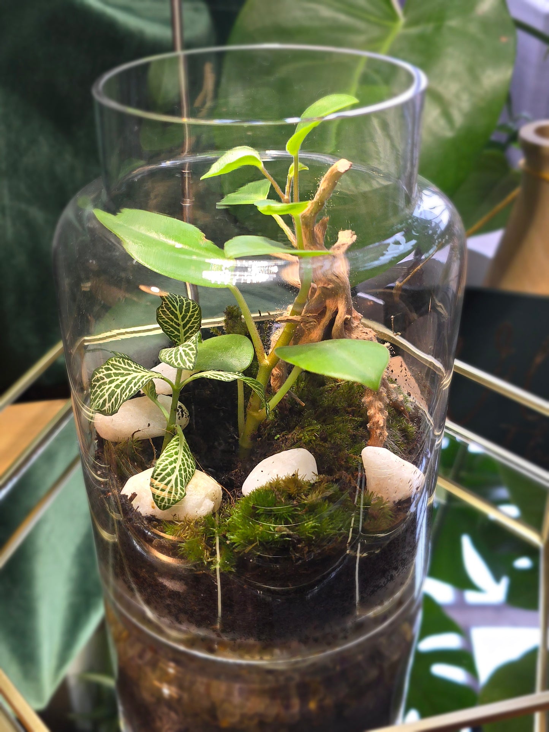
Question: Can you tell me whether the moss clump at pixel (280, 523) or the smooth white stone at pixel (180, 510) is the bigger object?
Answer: The moss clump.

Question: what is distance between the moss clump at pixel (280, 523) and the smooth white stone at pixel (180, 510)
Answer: About 4.6 cm.

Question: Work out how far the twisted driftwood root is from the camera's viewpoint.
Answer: About 45.7 cm.

